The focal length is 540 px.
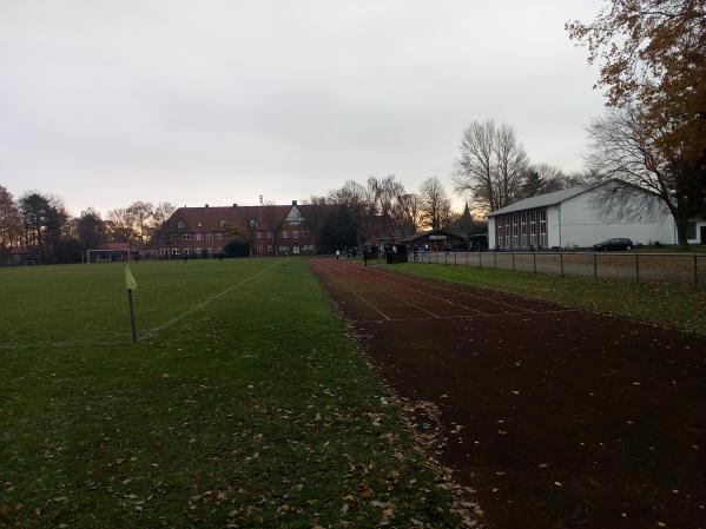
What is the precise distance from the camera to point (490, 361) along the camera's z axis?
9510 millimetres

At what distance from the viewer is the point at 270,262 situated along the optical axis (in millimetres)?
73424

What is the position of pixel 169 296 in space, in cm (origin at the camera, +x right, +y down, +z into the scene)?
(-765, 133, 2237)

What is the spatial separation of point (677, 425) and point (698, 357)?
382cm

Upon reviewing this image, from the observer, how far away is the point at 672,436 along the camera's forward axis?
5.61 meters

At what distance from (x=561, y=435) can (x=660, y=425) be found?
1.15 meters

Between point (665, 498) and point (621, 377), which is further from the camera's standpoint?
point (621, 377)

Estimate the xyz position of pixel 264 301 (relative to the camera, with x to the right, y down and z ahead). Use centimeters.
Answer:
(-324, 134, 1970)

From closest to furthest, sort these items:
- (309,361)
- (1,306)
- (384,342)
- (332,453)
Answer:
(332,453) → (309,361) → (384,342) → (1,306)

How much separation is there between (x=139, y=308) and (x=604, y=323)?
14.1 metres

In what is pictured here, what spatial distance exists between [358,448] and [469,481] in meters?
1.25

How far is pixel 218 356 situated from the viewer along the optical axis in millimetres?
10020

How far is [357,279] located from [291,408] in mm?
27097

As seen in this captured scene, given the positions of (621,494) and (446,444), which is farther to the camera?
(446,444)

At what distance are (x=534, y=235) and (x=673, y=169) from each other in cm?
4164

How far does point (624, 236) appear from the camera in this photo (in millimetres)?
64476

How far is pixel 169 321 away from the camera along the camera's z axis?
577 inches

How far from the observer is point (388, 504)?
430cm

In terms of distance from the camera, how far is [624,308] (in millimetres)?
15314

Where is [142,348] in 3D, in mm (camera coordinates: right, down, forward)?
(-4202, 1668, 10706)

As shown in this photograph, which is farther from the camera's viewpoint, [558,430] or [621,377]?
[621,377]

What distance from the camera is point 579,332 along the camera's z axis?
39.1 feet

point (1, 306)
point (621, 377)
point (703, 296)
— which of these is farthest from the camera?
point (1, 306)
